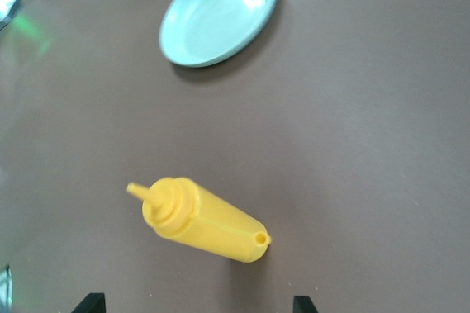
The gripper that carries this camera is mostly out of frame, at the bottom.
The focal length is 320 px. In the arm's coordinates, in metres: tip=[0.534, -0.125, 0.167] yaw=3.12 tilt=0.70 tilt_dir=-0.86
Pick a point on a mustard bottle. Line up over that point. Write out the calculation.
Mustard bottle: at (206, 222)
Where the gripper would land: (299, 306)
Error right in the picture: about -0.027 m
Error up in the picture: about 0.057 m
Picture right, in the arm's axes = (cos(yaw), sin(yaw)) = (cos(3.12), sin(3.12)) = (-1.000, 0.022)
Picture up, in the arm's axes = (-sin(yaw), cos(yaw)) = (-0.022, -1.000)
Move = error right * picture right + error up * picture up = -0.027 * (-1.000, 0.022) + 0.057 * (-0.022, -1.000) = (0.026, -0.058) m
Target = tip + move = (0.534, -0.125) + (0.026, -0.058) = (0.560, -0.183) m
Length of the move = sqrt(0.026^2 + (-0.058)^2) = 0.064 m
Lined up before moving (within 0.02 m)? 0.064 >= 0.02, so no
